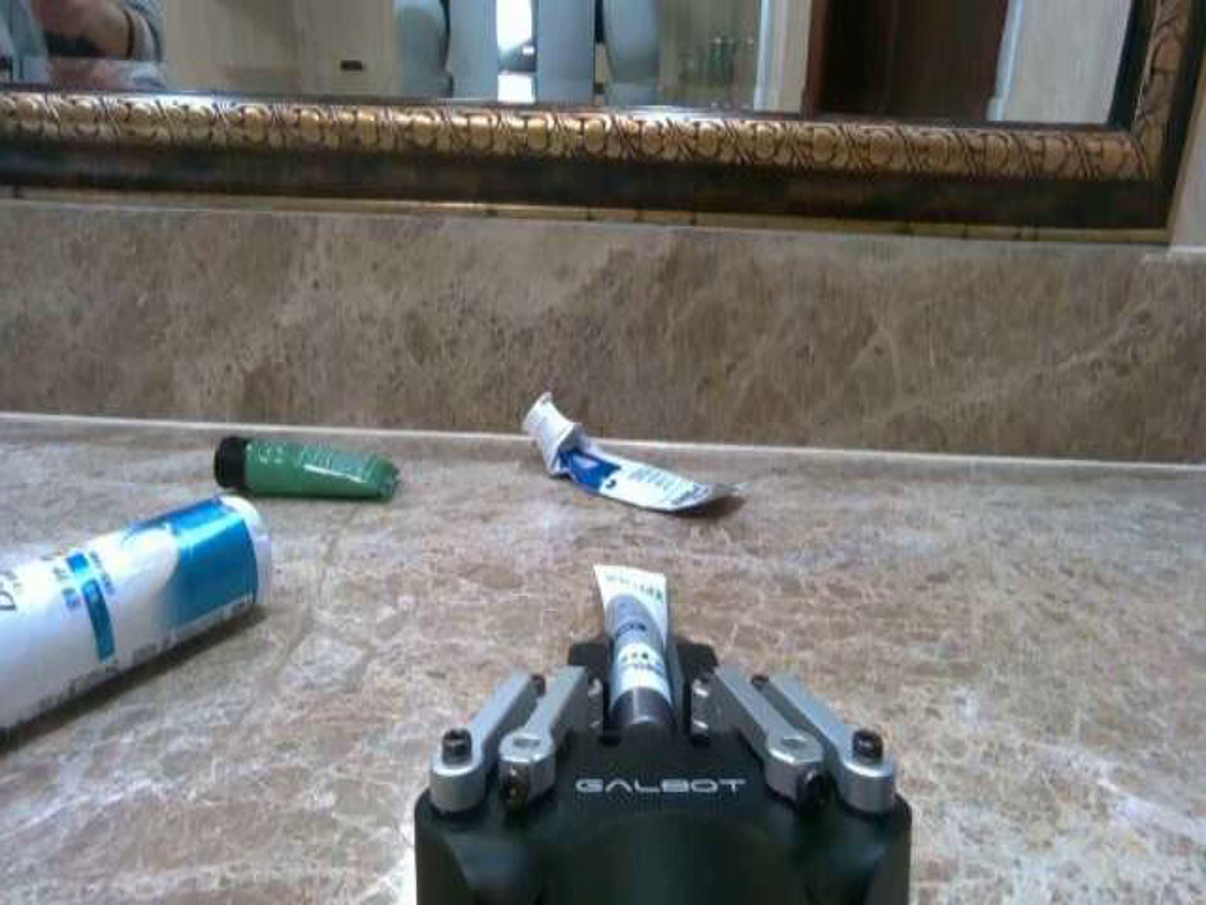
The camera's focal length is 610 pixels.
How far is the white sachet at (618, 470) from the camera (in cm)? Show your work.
Physical span ≈ 12.1 cm
Edges: (525, 420), (692, 511)
Apparent span = sqrt((692 - 525)^2 + (511 - 420)^2) = 190 px
Distance from the camera = focal length * physical span / apparent span = 610 * 12.1 / 190 = 38.8 cm
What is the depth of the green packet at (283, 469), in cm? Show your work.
Physical span ≈ 10.2 cm
Edges: (213, 464), (397, 478)
Apparent span = sqrt((397 - 213)^2 + (478 - 464)^2) = 185 px
Distance from the camera = focal length * physical span / apparent span = 610 * 10.2 / 185 = 33.6 cm
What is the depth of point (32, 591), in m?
0.198
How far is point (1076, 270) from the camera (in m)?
0.436
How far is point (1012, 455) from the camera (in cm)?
46.5
